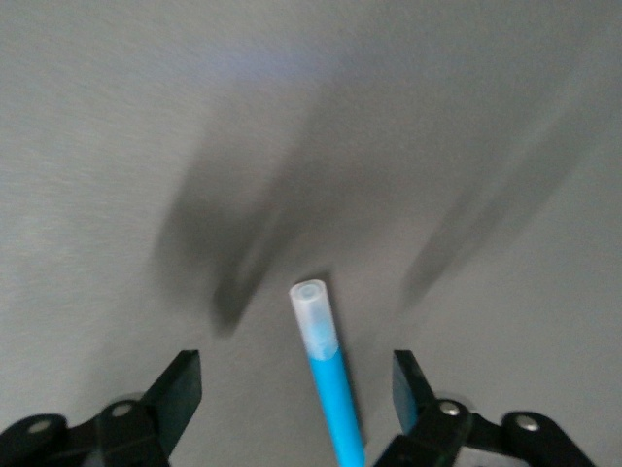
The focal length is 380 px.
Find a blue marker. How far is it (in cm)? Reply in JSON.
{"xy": [309, 296], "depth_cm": 16.0}
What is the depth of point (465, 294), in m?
0.184
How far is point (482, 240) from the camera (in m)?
0.172
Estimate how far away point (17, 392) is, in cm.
15.5
